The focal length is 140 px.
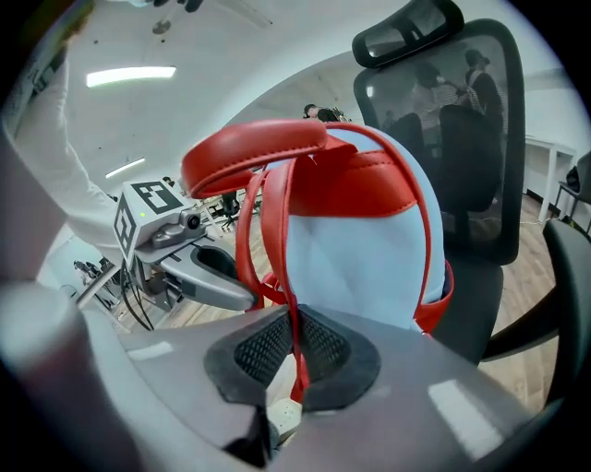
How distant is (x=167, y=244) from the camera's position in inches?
4.79

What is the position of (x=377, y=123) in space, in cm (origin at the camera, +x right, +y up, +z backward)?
(26.4, 36.5, -33.5)

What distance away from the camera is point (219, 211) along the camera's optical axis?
2952 mm

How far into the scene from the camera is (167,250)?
120mm

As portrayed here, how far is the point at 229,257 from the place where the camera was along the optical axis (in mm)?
168

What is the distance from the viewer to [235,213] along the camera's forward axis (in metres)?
2.957

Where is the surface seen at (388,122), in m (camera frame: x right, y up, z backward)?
(0.282, 0.346, -0.303)

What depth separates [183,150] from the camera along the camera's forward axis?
3210mm

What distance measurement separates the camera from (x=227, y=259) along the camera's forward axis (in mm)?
167

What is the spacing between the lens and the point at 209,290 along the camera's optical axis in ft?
0.388

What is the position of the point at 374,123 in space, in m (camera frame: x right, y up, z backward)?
(0.260, 0.372, -0.344)

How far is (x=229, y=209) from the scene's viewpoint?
2835 millimetres
